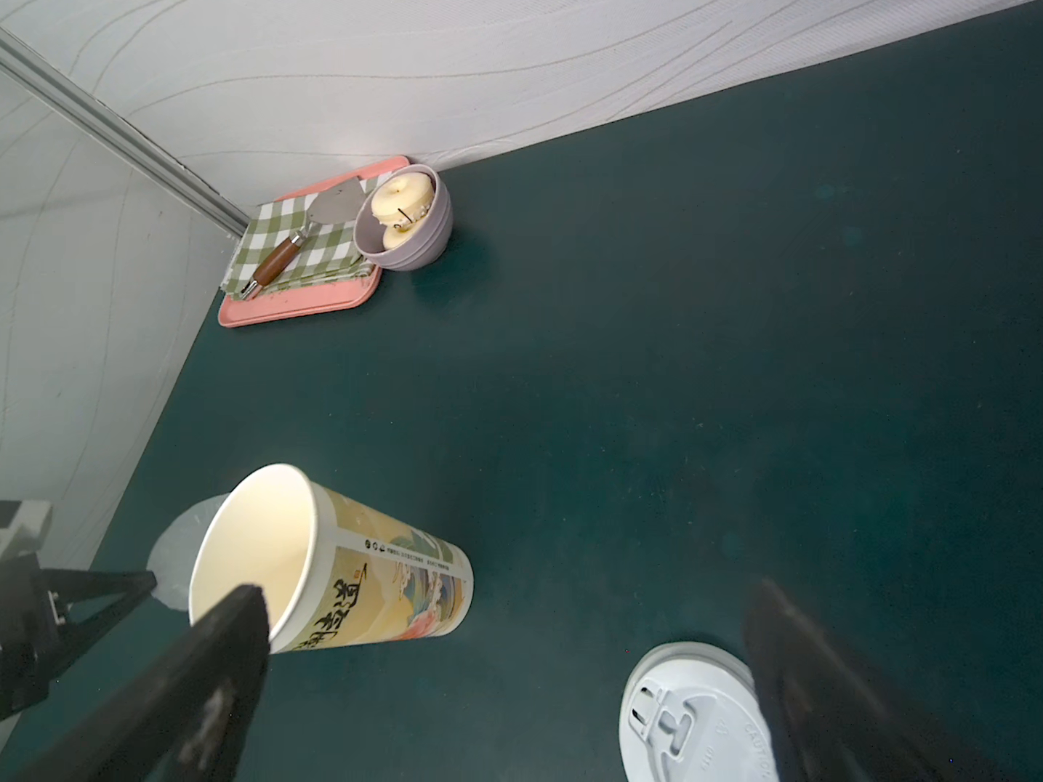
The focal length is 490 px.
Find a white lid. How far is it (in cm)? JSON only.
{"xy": [693, 732], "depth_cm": 26.5}
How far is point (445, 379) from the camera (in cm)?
48.0
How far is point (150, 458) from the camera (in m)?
0.67
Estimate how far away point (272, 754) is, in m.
0.39
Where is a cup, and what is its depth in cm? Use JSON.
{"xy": [354, 577], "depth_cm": 25.6}
